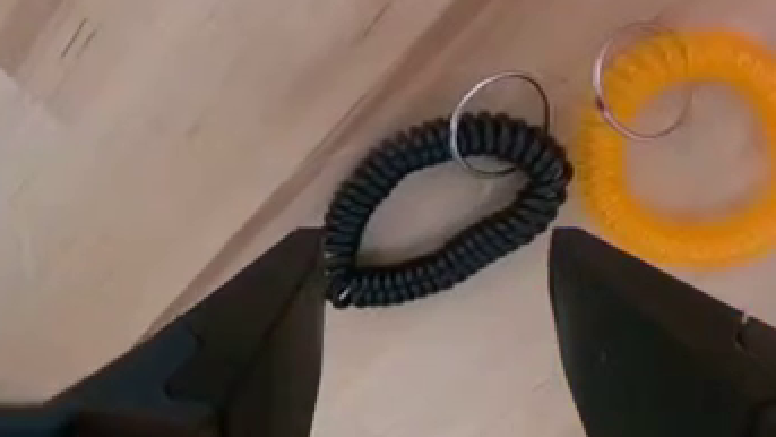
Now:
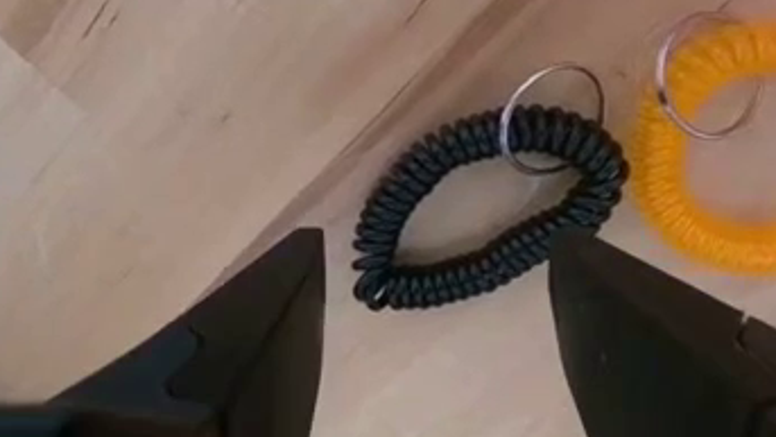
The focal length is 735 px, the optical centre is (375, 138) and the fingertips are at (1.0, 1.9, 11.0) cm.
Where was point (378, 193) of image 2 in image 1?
[341, 197]
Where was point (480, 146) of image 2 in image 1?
[433, 151]
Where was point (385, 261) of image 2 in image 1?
[348, 261]
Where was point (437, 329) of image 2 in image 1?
[399, 327]
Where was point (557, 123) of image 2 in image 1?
[504, 128]
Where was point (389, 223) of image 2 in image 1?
[351, 225]
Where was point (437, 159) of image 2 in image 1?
[393, 165]
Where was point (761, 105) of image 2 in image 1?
[694, 109]
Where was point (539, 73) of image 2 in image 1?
[484, 82]
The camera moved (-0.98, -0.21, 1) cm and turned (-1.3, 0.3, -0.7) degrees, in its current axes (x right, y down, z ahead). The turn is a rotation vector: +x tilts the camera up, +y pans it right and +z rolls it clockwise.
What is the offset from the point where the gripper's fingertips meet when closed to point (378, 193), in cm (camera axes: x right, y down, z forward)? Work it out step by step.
In image 1: (341, 197)
Lens distortion: small
Corrected for the turn = (341, 197) rotated by (1.3, -0.3, 0.7) degrees = (337, 180)
Parallax in x = 337 - 378 = -41 px
Pixels from centre = 337 - 375 = -38 px
Depth = (focal length * move right - pixels from centre * move ahead) / parallax = (735 * (-0.98) - (-38) * 1) / (-41) = (-720.3 - (-38)) / (-41) = -682.3 / (-41) = 16.6 cm
Right of the camera = (x - centre x) * depth / focal length = (378 - 375) * 16.6 / 735 = 0.1 cm
Down from the camera = (y - centre y) * depth / focal length = (193 - 138) * 16.6 / 735 = 1.2 cm
From the fingertips = (right, down, depth) - fingertips = (0.1, 1.2, 16.6) - (1.0, 1.9, 11.0) = (-0.9, -0.7, 5.6) cm
Would the fingertips close on that exact spot? no
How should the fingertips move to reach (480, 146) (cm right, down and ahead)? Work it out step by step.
In image 1: (433, 151)
Lens distortion: small
Corrected for the turn = (433, 151) rotated by (1.3, -0.3, 0.7) degrees = (429, 135)
Parallax in x = 429 - 480 = -51 px
Pixels from centre = 429 - 375 = 54 px
Depth = (focal length * move right - pixels from centre * move ahead) / parallax = (735 * (-0.98) - 54 * 1) / (-51) = (-720.3 - 54) / (-51) = -774.3 / (-51) = 15.2 cm
Right of the camera = (x - centre x) * depth / focal length = (480 - 375) * 15.2 / 735 = 2.2 cm
Down from the camera = (y - centre y) * depth / focal length = (146 - 138) * 15.2 / 735 = 0.2 cm
From the fingertips = (right, down, depth) - fingertips = (2.2, 0.2, 15.2) - (1.0, 1.9, 11.0) = (1.2, -1.7, 4.2) cm
Would the fingertips close on that exact spot? no
